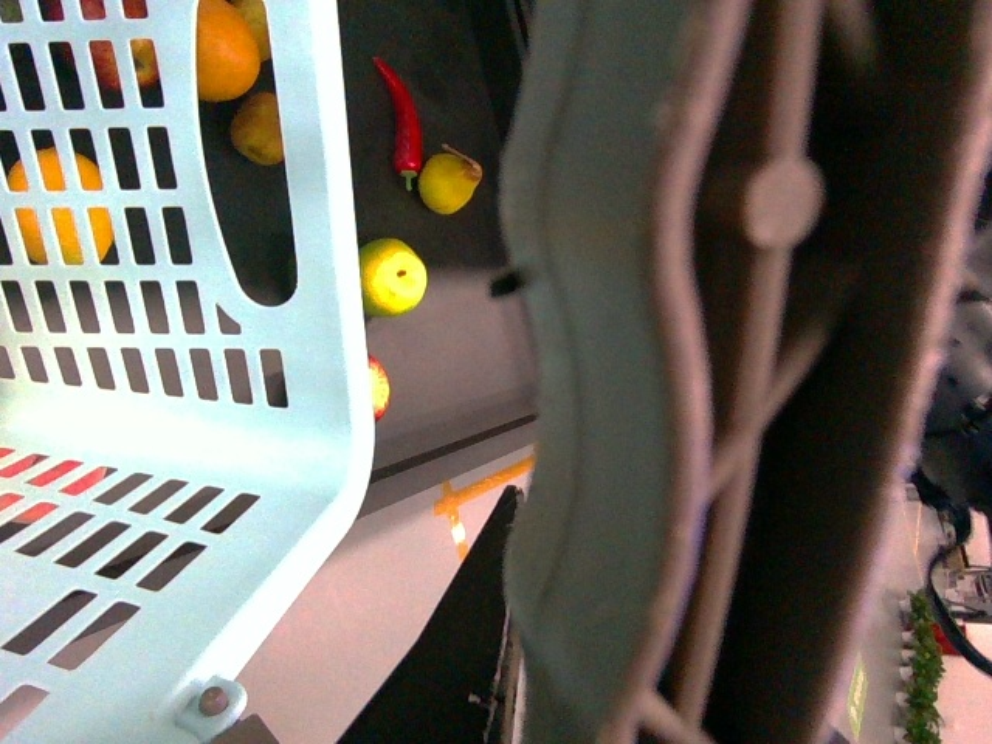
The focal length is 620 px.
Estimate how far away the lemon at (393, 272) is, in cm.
63.6
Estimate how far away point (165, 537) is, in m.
0.223
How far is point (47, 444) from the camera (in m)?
0.263
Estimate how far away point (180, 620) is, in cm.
17.2
